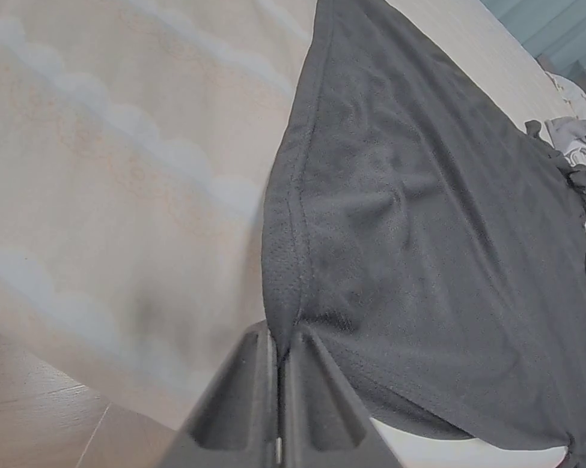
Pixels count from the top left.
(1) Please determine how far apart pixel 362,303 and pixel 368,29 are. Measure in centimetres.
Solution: Around 24.4 cm.
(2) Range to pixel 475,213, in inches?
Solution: Around 9.1 in.
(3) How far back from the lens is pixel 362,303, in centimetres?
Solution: Around 15.1 cm.
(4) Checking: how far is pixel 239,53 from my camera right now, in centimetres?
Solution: Around 16.8 cm.
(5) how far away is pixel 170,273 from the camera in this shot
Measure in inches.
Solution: Around 4.6 in.
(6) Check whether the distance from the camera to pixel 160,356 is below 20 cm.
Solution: Yep.
